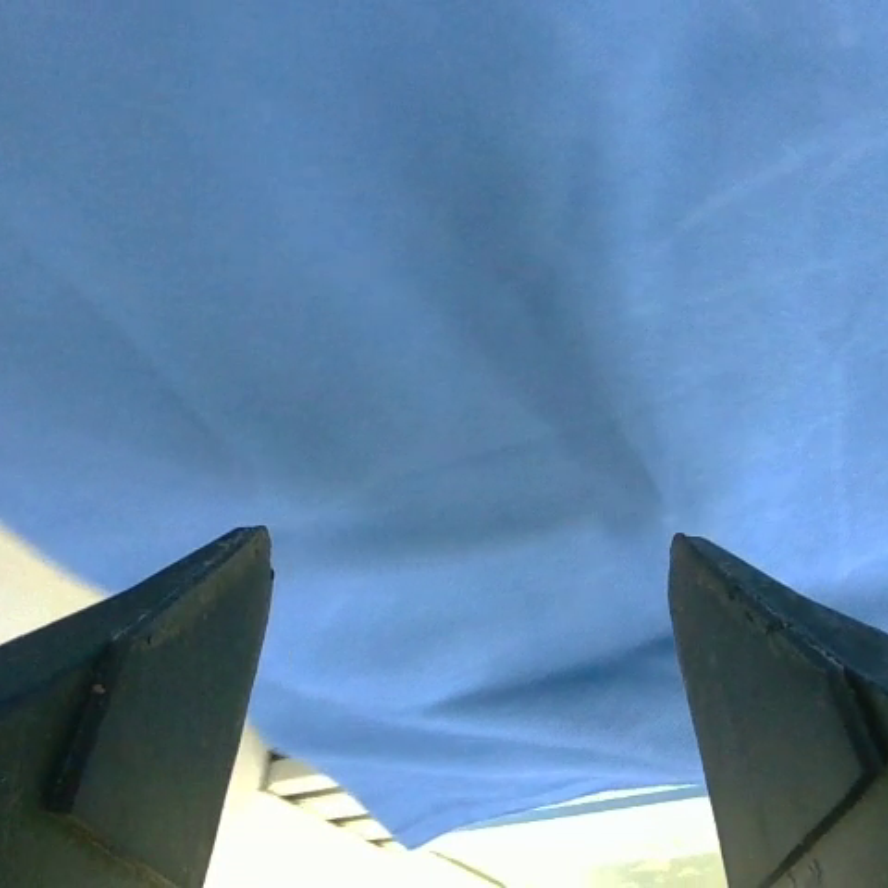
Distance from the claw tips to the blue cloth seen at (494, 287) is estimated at 0.050 m.
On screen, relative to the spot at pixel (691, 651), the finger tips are higher.
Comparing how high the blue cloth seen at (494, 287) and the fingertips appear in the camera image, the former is higher.
